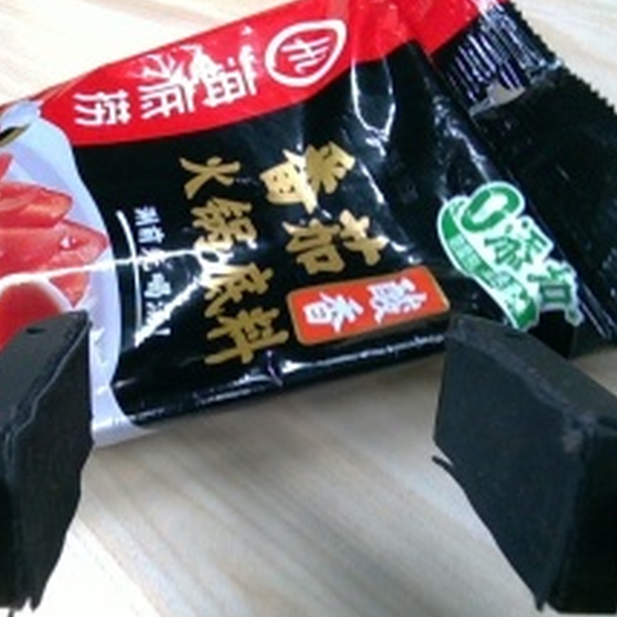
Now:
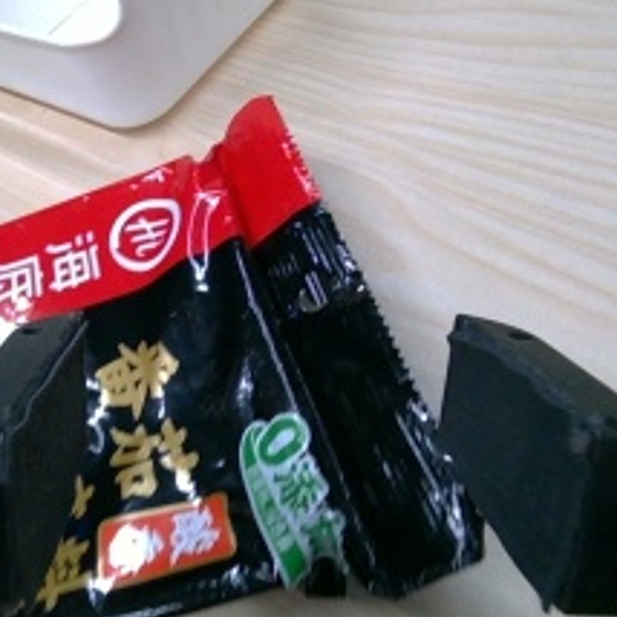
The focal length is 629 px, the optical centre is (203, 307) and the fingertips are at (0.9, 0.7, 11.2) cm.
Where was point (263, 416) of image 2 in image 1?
[463, 192]
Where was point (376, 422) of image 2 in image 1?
[604, 179]
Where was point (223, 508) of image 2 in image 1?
[426, 276]
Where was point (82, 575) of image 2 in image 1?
[277, 333]
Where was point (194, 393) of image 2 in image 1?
[376, 182]
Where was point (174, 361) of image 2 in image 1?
[349, 158]
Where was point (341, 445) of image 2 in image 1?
[559, 209]
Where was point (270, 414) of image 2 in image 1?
[472, 188]
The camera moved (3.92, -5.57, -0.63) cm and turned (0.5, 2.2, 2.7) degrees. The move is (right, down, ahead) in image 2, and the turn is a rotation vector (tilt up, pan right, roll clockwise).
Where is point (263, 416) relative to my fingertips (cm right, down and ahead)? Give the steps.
Match in image 1: (463, 192)
Lens distortion: small
Corrected for the turn = (463, 192) rotated by (-0.5, -2.2, -2.7) degrees = (429, 188)
Shift in y = 188 - 416 = -228 px
Pixels from centre = 188 - 307 = -119 px
Depth = (focal length * move down - pixels from centre * move ahead) / shift = (629 * (-5.57) - (-119) * (-0.63)) / (-228) = (-3503.53 - 74.97) / (-228) = -3578.5 / (-228) = 15.7 cm
Right of the camera = (x - centre x) * depth / focal length = (263 - 203) * 15.7 / 629 = 1.5 cm
Down from the camera = (y - centre y) * depth / focal length = (416 - 307) * 15.7 / 629 = 2.7 cm
Offset = (right, down, depth) - fingertips = (1.5, 2.7, 15.7) - (0.9, 0.7, 11.2) = (0.6, 2.0, 4.5) cm
Between the fingers? no
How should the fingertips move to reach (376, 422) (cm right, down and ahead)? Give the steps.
Match in image 1: (604, 179)
Lens distortion: small
Corrected for the turn = (604, 179) rotated by (-0.5, -2.2, -2.7) degrees = (564, 170)
Shift in y = 170 - 422 = -252 px
Pixels from centre = 170 - 307 = -137 px
Depth = (focal length * move down - pixels from centre * move ahead) / shift = (629 * (-5.57) - (-137) * (-0.63)) / (-252) = (-3503.53 - 86.31) / (-252) = -3589.84 / (-252) = 14.2 cm
Right of the camera = (x - centre x) * depth / focal length = (376 - 203) * 14.2 / 629 = 3.9 cm
Down from the camera = (y - centre y) * depth / focal length = (422 - 307) * 14.2 / 629 = 2.6 cm
Offset = (right, down, depth) - fingertips = (3.9, 2.6, 14.2) - (0.9, 0.7, 11.2) = (3.0, 1.9, 3.0) cm
Between the fingers? no
